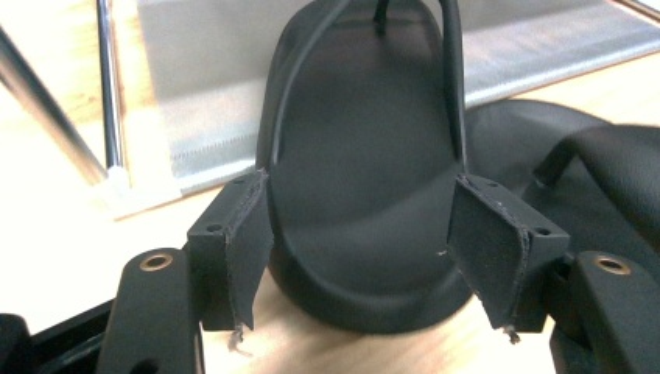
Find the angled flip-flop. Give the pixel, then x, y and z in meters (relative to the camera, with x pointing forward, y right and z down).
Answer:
(366, 179), at (0.165, 0.018, -0.004)

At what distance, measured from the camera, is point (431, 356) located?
0.134 metres

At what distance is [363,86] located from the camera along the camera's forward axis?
20.2 cm

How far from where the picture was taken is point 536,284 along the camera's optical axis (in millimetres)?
71

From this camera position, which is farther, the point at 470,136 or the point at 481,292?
the point at 470,136

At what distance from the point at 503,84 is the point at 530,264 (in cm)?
21.2

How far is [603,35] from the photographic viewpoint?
29.4 centimetres

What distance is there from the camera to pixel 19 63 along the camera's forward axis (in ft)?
0.348

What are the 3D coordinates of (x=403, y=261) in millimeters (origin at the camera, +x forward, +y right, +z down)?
(132, 29, 29)

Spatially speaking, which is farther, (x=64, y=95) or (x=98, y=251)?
(x=64, y=95)

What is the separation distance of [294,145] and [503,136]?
11.2cm

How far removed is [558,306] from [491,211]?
0.024 meters

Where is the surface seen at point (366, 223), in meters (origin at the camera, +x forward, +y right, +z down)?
(0.147, 0.016, 0.016)

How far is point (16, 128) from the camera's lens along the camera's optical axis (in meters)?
0.204

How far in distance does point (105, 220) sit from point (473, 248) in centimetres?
16.8

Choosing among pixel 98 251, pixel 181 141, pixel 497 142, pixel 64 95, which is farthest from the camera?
pixel 64 95

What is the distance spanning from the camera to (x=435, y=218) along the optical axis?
15.0cm

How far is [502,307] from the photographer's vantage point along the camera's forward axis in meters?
0.077
